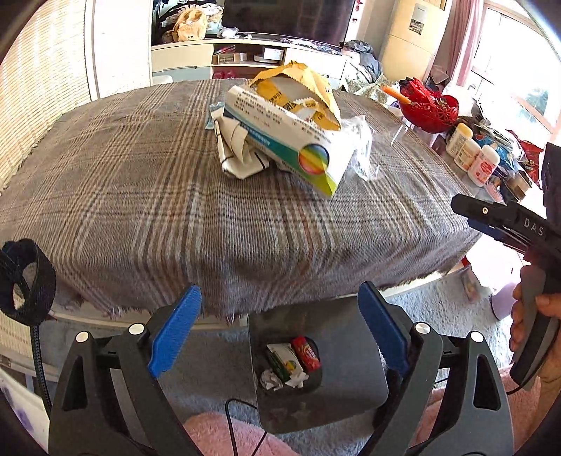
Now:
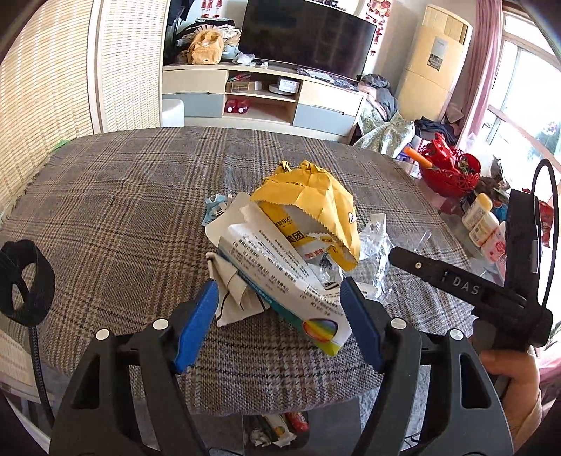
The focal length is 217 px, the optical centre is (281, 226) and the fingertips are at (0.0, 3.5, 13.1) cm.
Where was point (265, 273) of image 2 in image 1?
[263, 109]
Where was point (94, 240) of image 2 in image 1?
[106, 153]
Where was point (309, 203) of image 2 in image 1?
[292, 72]
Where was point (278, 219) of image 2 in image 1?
[270, 96]
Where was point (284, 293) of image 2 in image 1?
[279, 124]
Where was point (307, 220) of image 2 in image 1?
[293, 87]
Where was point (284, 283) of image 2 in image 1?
[278, 114]
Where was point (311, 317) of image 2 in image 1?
[304, 143]
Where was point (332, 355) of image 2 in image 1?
[329, 198]
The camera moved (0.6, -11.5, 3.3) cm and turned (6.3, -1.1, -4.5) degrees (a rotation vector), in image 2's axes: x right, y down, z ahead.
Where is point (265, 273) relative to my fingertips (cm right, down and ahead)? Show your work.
In image 1: (263, 109)
Lens distortion: too large to triangulate
Estimated depth: about 14.5 cm
Right of the camera = (x - centre x) * depth / focal length = (265 - 281) * 14.5 / 217 = -1.1 cm
Down from the camera = (y - centre y) * depth / focal length = (273 - 226) * 14.5 / 217 = 3.1 cm
From the fingertips = (right, down, depth) - fingertips = (-1.1, 3.1, 14.5) - (0.0, 3.5, 13.1) = (-1.1, -0.4, 1.4) cm
Is that point where the fingertips would close? maybe
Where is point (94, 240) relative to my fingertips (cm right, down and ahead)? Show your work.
In image 1: (106, 153)
Lens distortion: too large to triangulate
Estimated depth: about 20.0 cm
Right of the camera: about -23.8 cm
Down from the camera: about 1.7 cm
From the fingertips = (right, down, depth) - fingertips = (-23.8, 1.7, 20.0) - (0.0, 3.5, 13.1) = (-23.8, -1.8, 6.9) cm
Is that point where the fingertips would close? no
